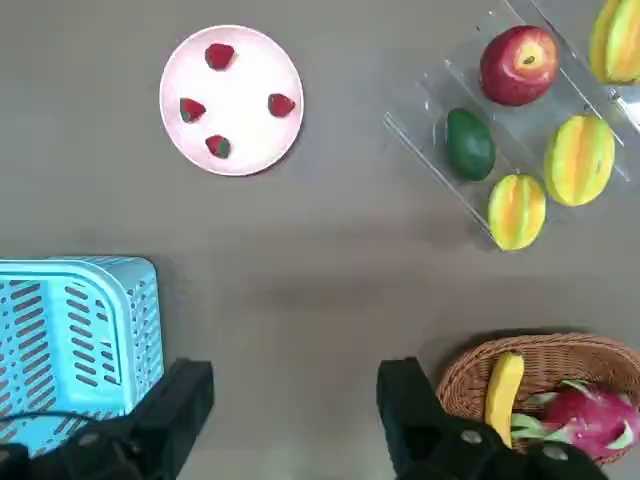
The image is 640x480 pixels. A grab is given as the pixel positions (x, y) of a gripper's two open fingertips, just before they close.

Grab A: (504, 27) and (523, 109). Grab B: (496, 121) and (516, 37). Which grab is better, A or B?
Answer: A

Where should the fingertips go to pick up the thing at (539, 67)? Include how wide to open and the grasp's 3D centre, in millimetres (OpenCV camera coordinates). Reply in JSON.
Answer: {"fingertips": [[499, 29], [525, 108]], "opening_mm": 90, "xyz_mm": [211, -194, 427]}

